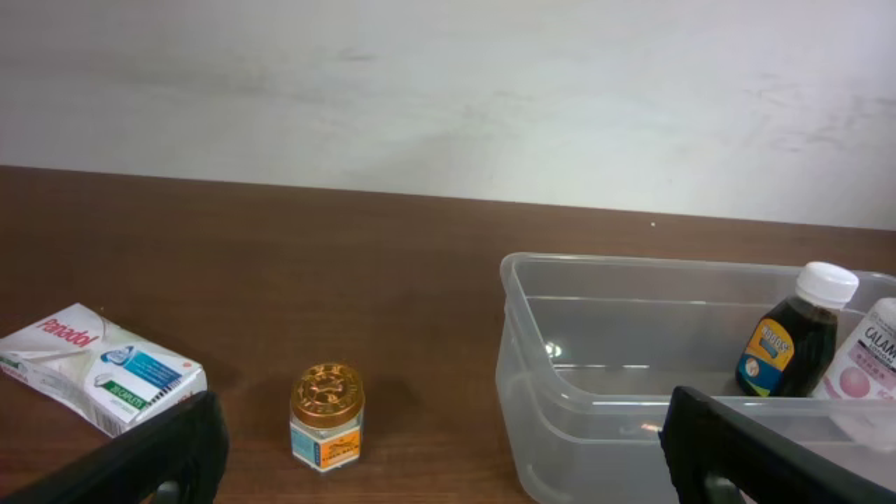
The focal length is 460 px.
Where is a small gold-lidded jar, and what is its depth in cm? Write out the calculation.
Pixel: (328, 389)
Endpoints: (324, 471), (330, 363)
Size in the image = sqrt((330 - 324)^2 + (471 - 363)^2) = 108 px
Physical size: about 6.0 cm
Distance from the camera = focal length * physical size / size in the image = 460 * 6.0 / 108 = 25.6 cm
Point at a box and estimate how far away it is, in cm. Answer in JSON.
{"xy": [119, 378], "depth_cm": 25.7}
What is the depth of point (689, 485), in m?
0.087
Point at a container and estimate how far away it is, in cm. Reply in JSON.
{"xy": [626, 328], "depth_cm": 34.8}
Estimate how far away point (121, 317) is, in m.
0.353
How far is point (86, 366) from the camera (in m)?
0.262
